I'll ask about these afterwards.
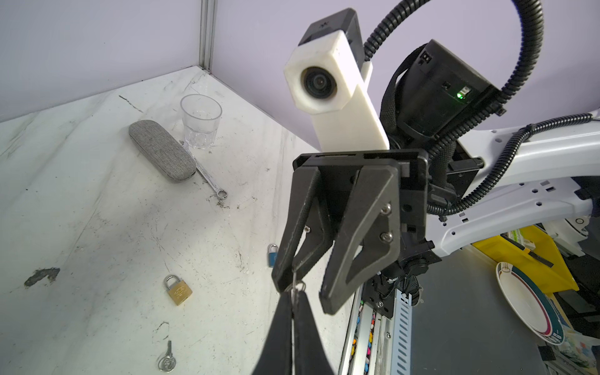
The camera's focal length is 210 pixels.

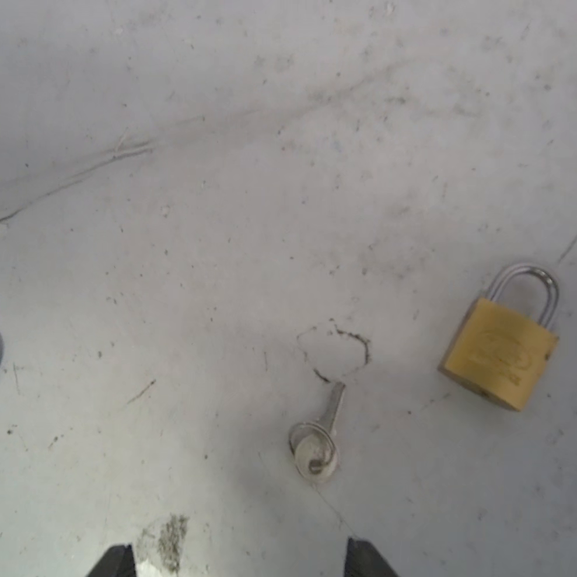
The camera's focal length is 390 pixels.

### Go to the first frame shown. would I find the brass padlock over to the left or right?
Left

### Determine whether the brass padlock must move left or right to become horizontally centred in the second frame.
Left

